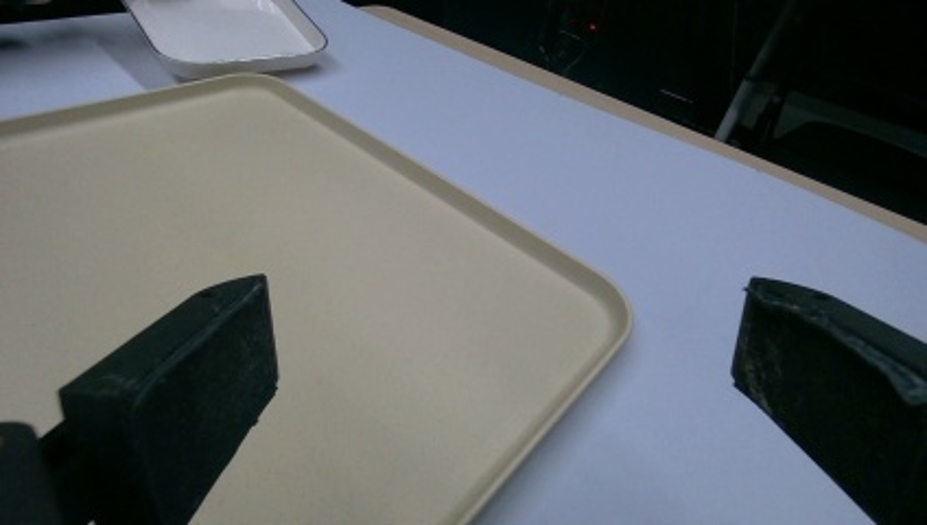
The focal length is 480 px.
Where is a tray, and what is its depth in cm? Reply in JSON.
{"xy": [213, 38], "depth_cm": 49.0}
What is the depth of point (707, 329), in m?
0.259
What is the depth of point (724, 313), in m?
0.269
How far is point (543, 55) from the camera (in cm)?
193.7
